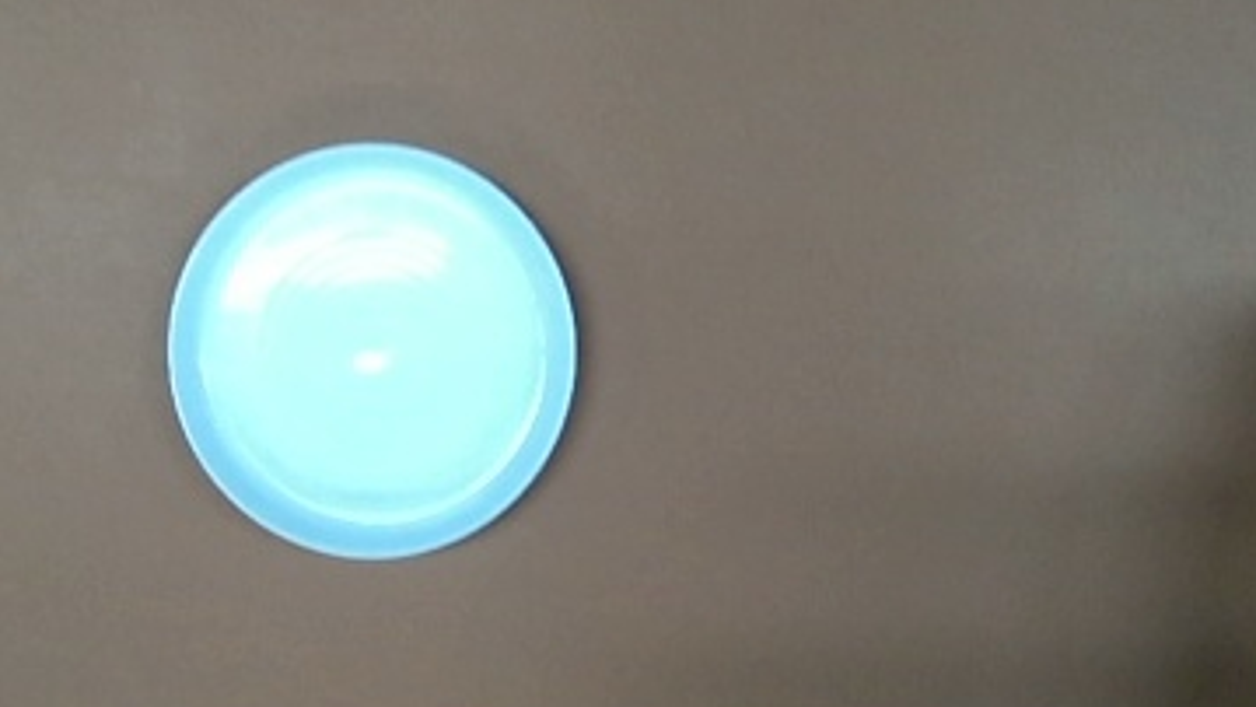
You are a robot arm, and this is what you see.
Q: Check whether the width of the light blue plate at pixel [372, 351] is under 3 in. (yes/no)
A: no
